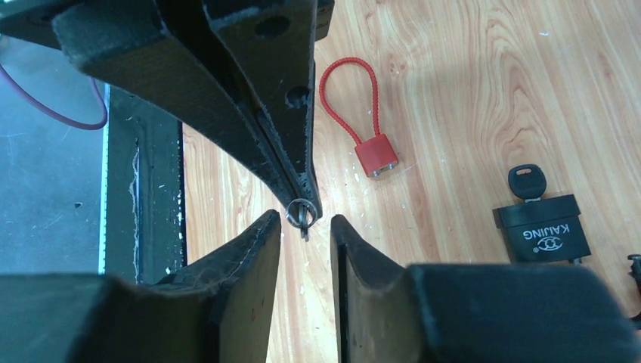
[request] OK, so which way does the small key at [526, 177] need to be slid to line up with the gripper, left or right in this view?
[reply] left
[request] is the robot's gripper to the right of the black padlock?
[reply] no
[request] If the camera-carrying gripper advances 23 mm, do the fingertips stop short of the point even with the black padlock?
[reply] yes
